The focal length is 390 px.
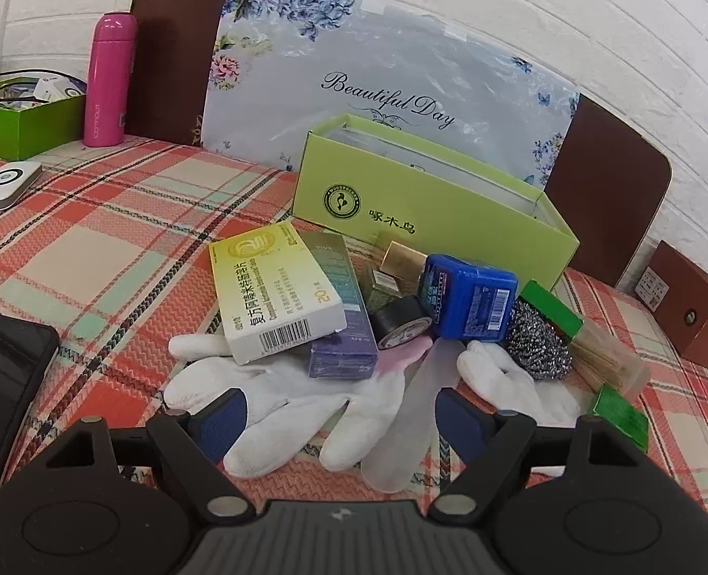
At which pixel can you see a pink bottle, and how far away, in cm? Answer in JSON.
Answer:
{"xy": [107, 81], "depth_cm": 38.7}

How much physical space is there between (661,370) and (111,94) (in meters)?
0.810

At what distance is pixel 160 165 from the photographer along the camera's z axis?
403 mm

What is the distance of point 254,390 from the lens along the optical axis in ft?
0.635

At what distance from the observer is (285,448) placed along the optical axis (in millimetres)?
170

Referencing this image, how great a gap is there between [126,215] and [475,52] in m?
0.436

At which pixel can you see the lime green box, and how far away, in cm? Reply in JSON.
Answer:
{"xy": [429, 208], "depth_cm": 34.5}

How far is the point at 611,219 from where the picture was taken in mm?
489

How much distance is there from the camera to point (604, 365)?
0.279 m

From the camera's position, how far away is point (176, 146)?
479mm

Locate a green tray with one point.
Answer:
[9,115]

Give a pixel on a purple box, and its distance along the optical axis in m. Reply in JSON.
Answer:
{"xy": [343, 323], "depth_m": 0.216}

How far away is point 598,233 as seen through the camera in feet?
1.653

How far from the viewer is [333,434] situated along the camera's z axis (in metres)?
0.184

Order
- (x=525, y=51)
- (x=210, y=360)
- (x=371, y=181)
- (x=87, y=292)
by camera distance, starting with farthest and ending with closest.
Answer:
(x=525, y=51) > (x=371, y=181) > (x=87, y=292) > (x=210, y=360)

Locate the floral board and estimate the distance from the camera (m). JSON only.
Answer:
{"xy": [398, 79], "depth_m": 0.432}

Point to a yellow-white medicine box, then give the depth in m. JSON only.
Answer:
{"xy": [273, 291], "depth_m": 0.219}

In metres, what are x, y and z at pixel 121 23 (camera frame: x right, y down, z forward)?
(-0.302, -0.355, 0.350)

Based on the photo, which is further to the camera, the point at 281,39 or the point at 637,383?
the point at 281,39

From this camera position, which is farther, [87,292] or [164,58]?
[164,58]

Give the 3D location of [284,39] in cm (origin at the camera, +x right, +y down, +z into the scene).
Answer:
(-8.6, -31.7, 41.2)

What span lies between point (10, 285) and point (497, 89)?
54.6cm

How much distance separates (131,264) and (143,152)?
0.259 m
